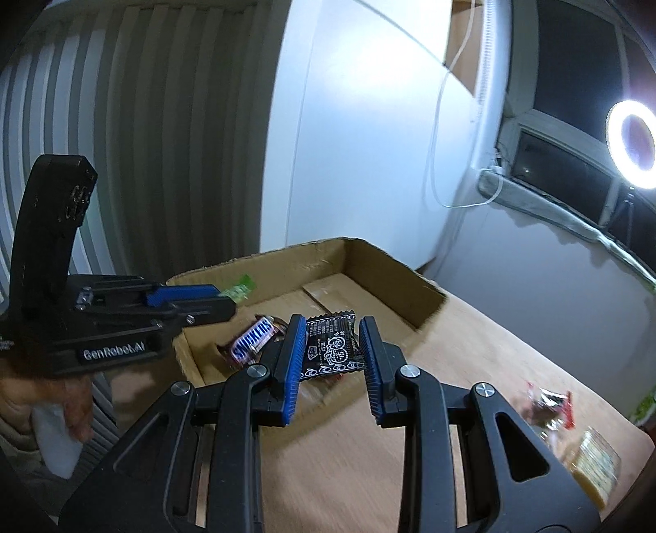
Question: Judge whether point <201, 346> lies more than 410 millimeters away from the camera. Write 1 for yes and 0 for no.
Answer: 0

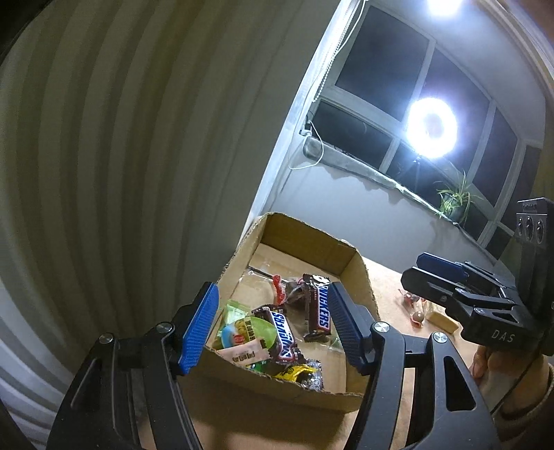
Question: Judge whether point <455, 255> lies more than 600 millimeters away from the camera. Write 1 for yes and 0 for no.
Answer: 1

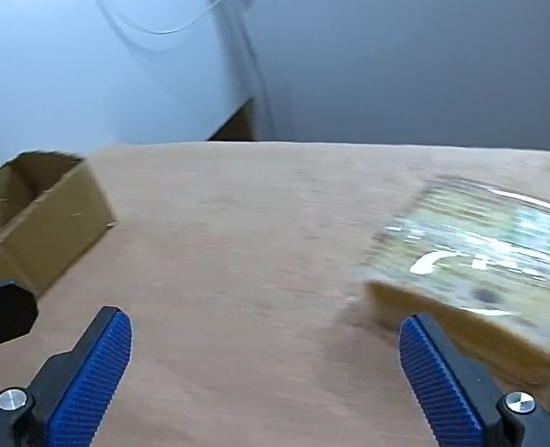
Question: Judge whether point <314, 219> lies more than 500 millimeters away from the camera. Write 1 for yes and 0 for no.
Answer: 0

